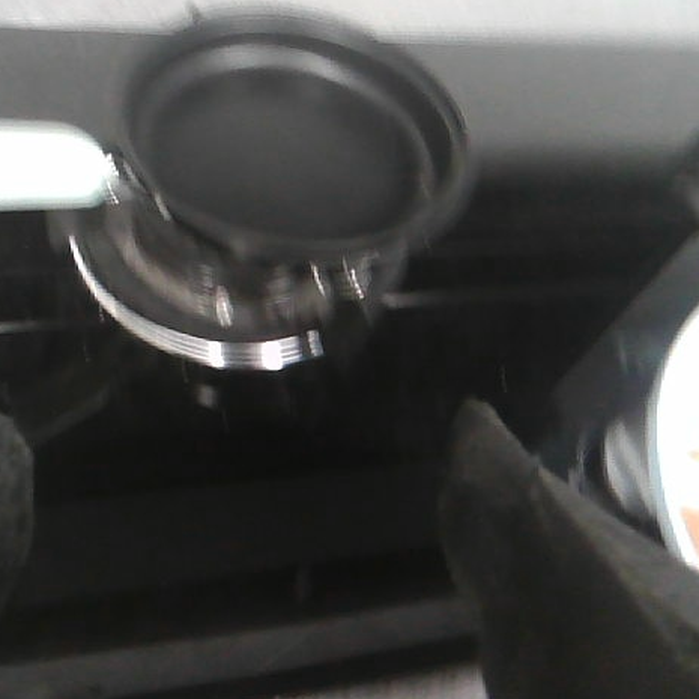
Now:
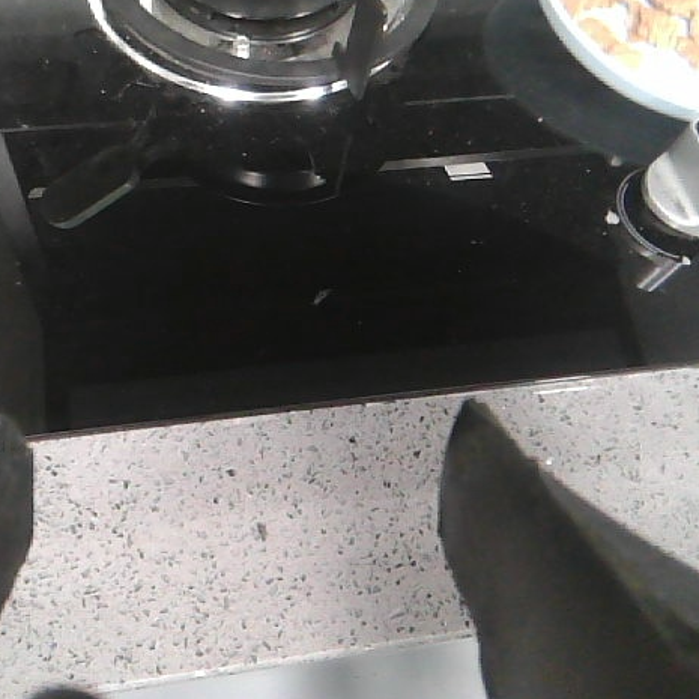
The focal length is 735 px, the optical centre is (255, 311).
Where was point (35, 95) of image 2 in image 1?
[16, 356]
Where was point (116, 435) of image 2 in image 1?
out of view
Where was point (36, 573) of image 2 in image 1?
out of view
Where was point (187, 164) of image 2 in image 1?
[169, 434]
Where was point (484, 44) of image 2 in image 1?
[449, 296]
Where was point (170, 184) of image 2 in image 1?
[152, 458]
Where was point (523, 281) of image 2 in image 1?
hidden
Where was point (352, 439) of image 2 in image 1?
out of view
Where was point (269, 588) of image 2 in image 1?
out of view
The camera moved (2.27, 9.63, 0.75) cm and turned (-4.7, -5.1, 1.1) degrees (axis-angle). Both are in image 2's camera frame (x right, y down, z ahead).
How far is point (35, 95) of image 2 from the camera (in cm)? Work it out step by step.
Match in image 1: (16, 356)
Lens distortion: small
Corrected for the turn = (16, 356) rotated by (4.7, 5.1, -1.1) degrees = (87, 299)
Parallax in y = 299 - 95 = 204 px
Pixels from centre = 299 - 311 = -12 px
Depth = (focal length · move down - pixels from centre · move ahead) / parallax = (735 · 9.63 - (-12) · 0.75) / 204 = (7078.05 - (-9)) / 204 = 7087.05 / 204 = 34.7 cm
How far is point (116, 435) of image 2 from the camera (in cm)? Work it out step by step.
Match in image 1: out of view, so can't triangulate
Estimated depth ≈ 27.5 cm
